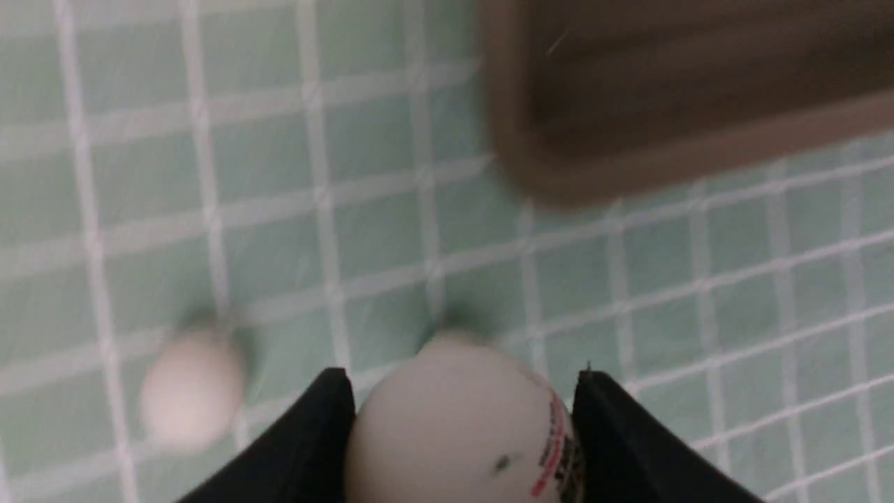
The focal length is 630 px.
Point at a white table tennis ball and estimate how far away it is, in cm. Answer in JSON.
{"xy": [193, 385], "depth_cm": 23.6}
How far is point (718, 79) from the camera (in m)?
0.28
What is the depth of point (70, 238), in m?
0.24
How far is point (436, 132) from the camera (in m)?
0.26
